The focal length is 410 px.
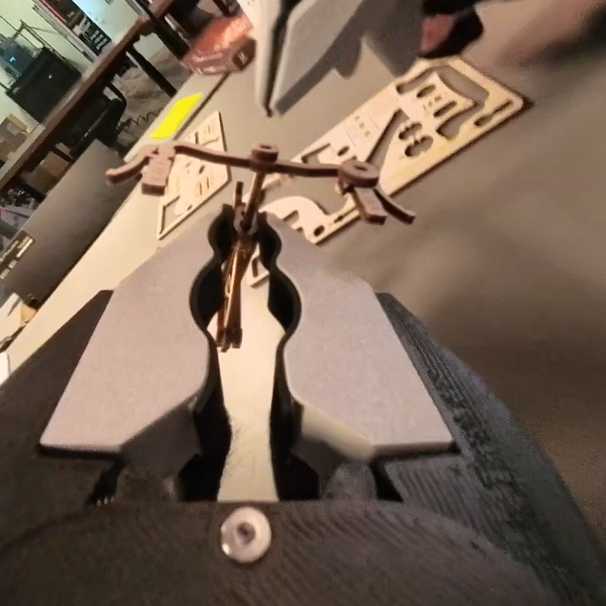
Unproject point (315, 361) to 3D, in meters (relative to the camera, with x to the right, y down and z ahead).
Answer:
(0.001, 0.010, 0.081)

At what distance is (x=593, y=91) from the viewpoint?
0.575 ft

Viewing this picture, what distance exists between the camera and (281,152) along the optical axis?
1.007 feet

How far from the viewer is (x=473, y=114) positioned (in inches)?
8.22

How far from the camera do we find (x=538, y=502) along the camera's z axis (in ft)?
0.217

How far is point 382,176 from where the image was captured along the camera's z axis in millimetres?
222

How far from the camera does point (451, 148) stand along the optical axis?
0.664 feet

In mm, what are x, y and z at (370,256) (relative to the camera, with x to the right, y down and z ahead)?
(30, -25, 203)

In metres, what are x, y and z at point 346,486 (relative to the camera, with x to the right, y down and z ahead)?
(0.005, 0.025, 0.063)

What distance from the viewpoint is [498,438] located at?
0.073 m

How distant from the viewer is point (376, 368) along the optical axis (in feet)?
0.268

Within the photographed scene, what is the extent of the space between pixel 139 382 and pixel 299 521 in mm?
36

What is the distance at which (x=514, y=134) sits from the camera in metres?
0.188
